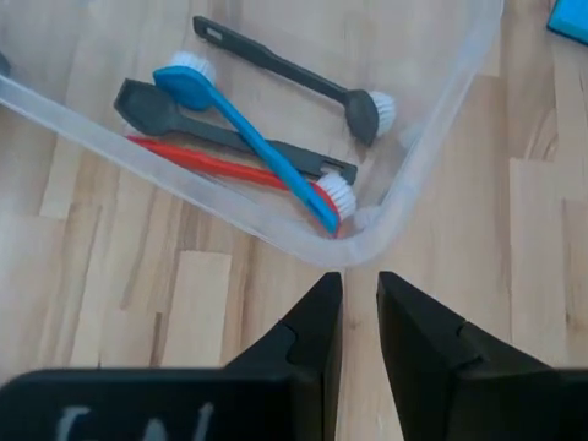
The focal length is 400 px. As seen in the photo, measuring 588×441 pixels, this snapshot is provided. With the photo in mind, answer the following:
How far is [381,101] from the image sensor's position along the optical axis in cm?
31.5

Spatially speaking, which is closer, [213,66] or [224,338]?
[224,338]

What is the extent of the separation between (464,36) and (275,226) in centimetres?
30.7

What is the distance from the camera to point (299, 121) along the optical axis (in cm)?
35.1

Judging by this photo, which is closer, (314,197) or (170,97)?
(314,197)

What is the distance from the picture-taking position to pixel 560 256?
0.318 m

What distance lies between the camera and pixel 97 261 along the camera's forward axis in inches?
13.07

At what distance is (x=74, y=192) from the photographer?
0.345 metres

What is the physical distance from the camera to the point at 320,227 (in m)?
0.330

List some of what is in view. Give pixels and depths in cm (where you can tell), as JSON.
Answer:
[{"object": "clear plastic bin", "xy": [429, 116]}, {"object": "wooden bench", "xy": [569, 221], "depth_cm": 32.4}]

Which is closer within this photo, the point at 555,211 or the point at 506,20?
the point at 555,211

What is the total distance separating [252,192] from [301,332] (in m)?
0.272

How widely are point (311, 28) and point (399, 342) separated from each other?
1.163ft

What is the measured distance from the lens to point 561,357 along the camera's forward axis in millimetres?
301

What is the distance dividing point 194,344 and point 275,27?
0.289 m

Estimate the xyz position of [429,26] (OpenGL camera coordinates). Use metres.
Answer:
(0.129, 0.185, -0.368)

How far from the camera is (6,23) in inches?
15.07

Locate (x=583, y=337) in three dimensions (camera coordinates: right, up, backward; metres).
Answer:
(0.237, -0.096, -0.303)
